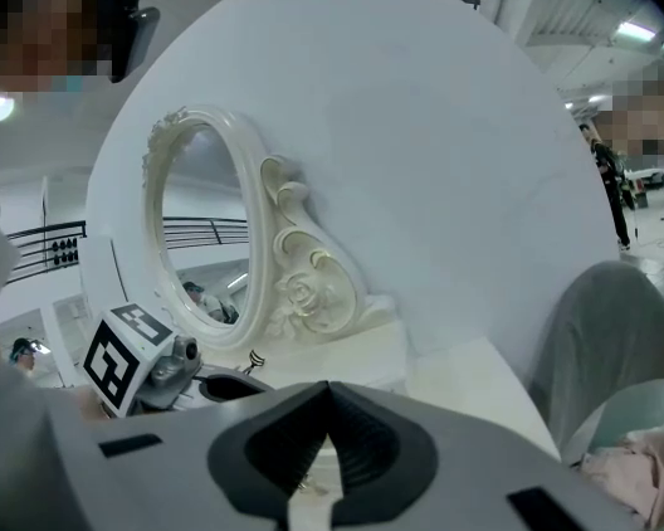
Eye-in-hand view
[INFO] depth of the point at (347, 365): 21.0 cm
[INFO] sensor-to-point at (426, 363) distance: 26.6 cm
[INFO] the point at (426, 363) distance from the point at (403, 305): 10.6 cm
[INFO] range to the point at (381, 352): 20.3 cm
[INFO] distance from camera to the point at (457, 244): 25.4 cm
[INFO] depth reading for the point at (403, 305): 29.0 cm
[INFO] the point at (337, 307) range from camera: 29.2 cm
